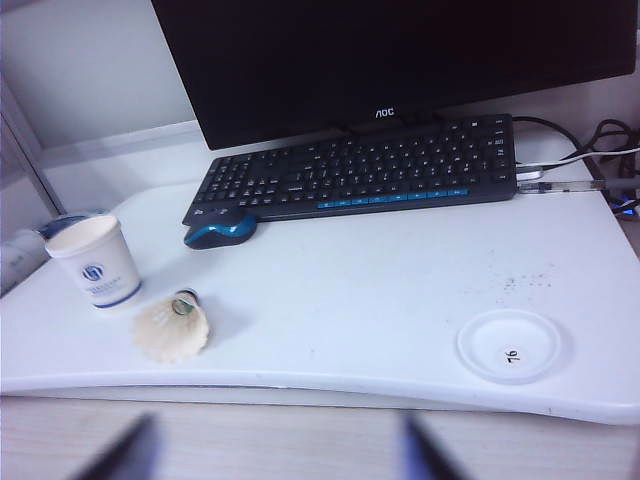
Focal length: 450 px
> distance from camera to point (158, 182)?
Looking through the camera, point (158, 182) is about 33.5 inches away.
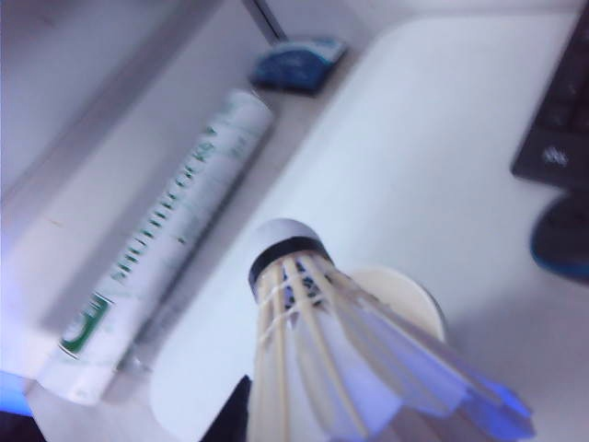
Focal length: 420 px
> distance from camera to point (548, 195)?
Looking through the camera, point (548, 195) is about 11.2 inches away.
